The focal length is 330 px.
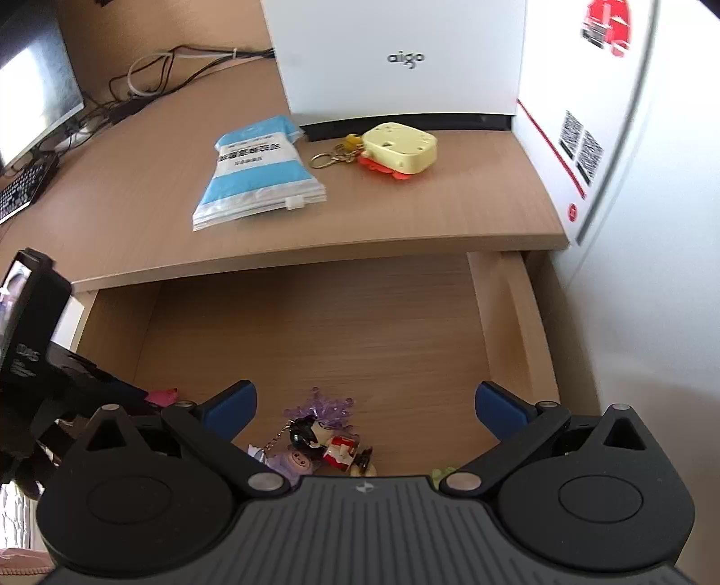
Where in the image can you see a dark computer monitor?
[36, 90]

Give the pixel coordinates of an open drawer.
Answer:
[499,315]

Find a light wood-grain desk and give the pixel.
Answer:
[450, 212]

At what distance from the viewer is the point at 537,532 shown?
4.0cm

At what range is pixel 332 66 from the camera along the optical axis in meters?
0.212

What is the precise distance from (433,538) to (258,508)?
1.18 inches

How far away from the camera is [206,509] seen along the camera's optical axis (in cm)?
4.5

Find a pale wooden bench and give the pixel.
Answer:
[404,215]

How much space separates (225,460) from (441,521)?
45 millimetres

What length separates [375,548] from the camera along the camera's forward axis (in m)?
0.041

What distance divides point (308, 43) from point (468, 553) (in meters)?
0.291

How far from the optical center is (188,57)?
42.6 centimetres

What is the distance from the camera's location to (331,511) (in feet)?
0.159

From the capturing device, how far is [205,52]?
430 mm

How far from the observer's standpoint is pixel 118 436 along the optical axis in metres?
0.064

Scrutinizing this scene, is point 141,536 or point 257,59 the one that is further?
point 257,59

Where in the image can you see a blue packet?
[256,171]

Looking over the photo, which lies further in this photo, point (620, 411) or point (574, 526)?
point (620, 411)

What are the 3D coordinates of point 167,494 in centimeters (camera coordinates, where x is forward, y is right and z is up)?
(4.6, -3.7, -3.5)

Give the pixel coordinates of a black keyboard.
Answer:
[23,189]

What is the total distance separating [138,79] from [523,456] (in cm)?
77.3

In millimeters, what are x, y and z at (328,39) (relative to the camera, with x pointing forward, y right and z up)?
(192, -30, 205)

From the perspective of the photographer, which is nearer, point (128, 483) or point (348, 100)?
point (128, 483)
